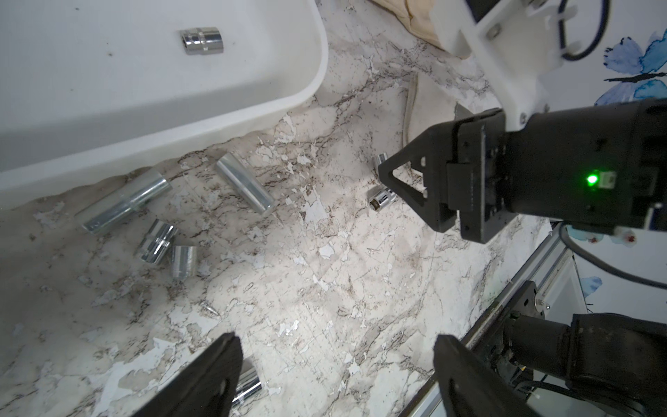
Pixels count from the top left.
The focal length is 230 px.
How far should I advance the hand so its fingertips are level with the beige cloth located at (418,28) in cm?
Answer: 32.2
Does the end effector have to travel left to line up with the beige cloth located at (418,28)?
Answer: Nope
How far do the arm's fingertips sit from the small shiny socket located at (156,244) in cm?
Answer: 12.8
